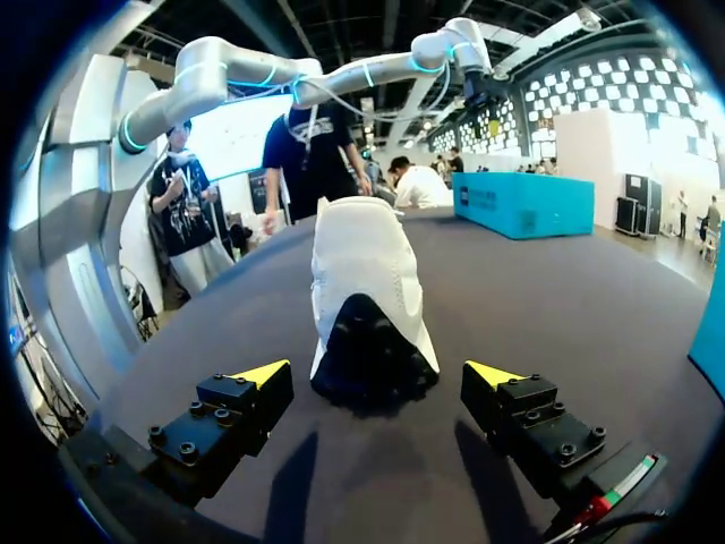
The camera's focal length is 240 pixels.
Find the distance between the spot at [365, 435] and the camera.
Around 0.120 m
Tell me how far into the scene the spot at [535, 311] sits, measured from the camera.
Around 0.208 m
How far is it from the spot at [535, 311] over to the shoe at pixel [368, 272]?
Around 0.194 m
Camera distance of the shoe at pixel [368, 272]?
Around 0.118 m
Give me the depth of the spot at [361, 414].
Around 0.135 m
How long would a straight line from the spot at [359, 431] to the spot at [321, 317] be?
Around 0.074 m
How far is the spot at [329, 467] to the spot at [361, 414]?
Around 0.043 m
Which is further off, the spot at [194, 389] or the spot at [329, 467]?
The spot at [194, 389]
